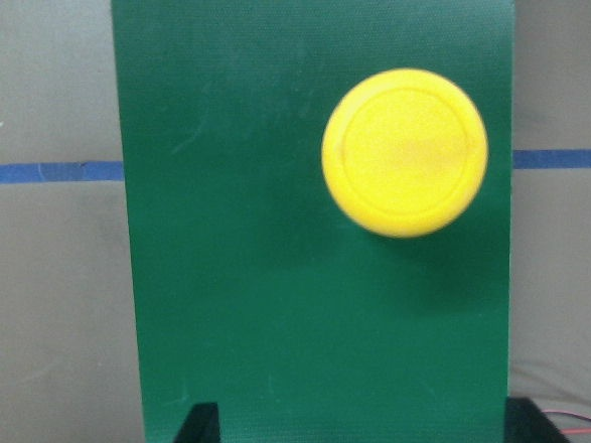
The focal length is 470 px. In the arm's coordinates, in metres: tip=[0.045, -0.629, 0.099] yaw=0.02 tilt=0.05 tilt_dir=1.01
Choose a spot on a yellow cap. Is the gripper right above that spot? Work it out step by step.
Yellow cap: at (405, 150)
Spot straight below the gripper: (351, 379)
Gap right in the image: about 0.014 m
Gap up in the image: about 0.086 m
Image right, in the arm's axes = (cos(yaw), sin(yaw)) = (cos(0.02), sin(0.02)) = (1.000, 0.020)
Image up, in the arm's axes = (-sin(yaw), cos(yaw)) = (-0.020, 1.000)
Move = gap right * image right + gap up * image up = 0.014 * (1.000, 0.020) + 0.086 * (-0.020, 1.000) = (0.012, 0.086) m
Target = tip + move = (0.045, -0.629) + (0.012, 0.086) = (0.057, -0.543) m
Length of the move = sqrt(0.012^2 + 0.086^2) = 0.087 m
Lined up (within 0.02 m)? 0.087 >= 0.02, so no
